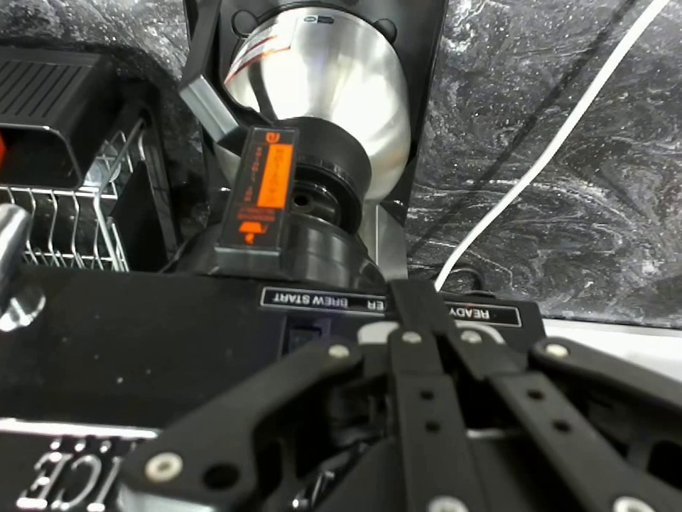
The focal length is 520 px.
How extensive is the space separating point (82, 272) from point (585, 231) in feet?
1.97

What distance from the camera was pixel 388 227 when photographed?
558mm

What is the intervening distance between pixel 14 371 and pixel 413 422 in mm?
138

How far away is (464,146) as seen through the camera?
561 mm

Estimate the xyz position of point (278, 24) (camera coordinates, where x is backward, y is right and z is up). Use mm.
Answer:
(-432, -53, 193)

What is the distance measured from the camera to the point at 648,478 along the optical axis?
7.7cm

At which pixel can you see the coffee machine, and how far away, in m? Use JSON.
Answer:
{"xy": [153, 333], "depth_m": 0.177}

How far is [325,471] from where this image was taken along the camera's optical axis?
0.378ft

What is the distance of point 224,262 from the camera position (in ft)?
0.64

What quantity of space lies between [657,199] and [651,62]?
176 millimetres

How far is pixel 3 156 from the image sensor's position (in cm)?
42.9

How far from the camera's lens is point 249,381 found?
0.11 metres

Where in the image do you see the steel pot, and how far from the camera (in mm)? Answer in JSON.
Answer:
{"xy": [327, 84], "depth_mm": 395}

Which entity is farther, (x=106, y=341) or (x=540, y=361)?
(x=106, y=341)

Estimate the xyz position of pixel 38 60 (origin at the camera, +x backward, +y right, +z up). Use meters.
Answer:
(-0.435, -0.260, 0.168)

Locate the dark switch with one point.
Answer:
(304, 333)

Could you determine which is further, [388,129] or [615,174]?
[615,174]

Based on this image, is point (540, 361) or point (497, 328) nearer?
point (540, 361)

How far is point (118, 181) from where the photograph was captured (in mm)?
465

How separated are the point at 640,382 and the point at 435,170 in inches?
19.36
